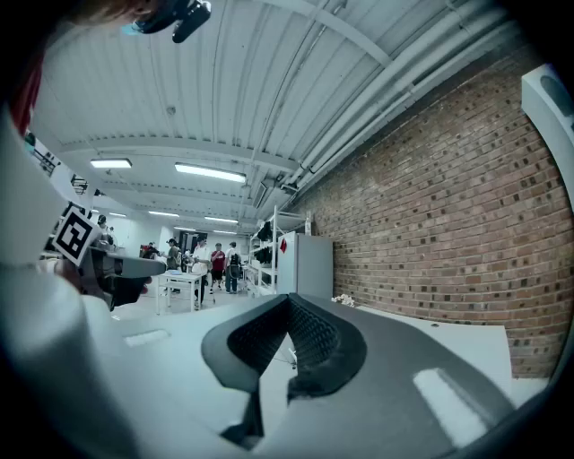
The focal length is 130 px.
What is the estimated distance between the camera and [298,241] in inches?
54.14

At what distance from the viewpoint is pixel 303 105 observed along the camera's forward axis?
3.960ft

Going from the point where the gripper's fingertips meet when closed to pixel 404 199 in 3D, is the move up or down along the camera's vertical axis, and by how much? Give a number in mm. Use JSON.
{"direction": "up", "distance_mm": 270}

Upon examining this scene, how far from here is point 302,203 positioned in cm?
251.4

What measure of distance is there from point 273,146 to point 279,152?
0.166 metres

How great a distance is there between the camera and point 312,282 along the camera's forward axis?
1.339m

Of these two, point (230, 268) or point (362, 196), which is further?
point (230, 268)

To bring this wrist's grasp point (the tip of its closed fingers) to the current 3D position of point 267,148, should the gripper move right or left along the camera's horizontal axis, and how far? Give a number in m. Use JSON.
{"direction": "left", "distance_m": 0.313}

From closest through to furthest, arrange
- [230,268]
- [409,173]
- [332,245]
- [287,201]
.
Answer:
1. [409,173]
2. [332,245]
3. [287,201]
4. [230,268]

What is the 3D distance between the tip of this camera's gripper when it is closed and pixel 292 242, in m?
1.276

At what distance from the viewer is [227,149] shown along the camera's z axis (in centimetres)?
172.5

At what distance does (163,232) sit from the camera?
164.58 inches

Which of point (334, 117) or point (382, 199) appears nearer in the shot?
point (382, 199)

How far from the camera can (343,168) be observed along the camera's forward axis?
155.6cm

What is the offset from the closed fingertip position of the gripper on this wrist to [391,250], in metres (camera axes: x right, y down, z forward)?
(0.856, 0.144, 0.835)

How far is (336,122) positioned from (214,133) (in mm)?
1582

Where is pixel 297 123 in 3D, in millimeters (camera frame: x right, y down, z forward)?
(113, -1312, 1455)

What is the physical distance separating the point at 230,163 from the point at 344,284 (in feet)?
8.371

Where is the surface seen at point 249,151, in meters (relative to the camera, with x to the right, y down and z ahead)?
(-0.589, -1.142, 1.855)

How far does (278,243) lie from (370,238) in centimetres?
110.9

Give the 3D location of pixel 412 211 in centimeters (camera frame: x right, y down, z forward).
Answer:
(94.1, -11.9, 80.7)

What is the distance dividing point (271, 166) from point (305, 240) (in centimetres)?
134.3

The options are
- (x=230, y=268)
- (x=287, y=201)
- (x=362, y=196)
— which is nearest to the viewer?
(x=362, y=196)

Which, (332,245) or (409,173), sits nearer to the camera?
(409,173)

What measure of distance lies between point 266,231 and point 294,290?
42.15 inches

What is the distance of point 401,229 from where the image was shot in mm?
880

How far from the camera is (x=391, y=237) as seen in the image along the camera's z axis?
954mm
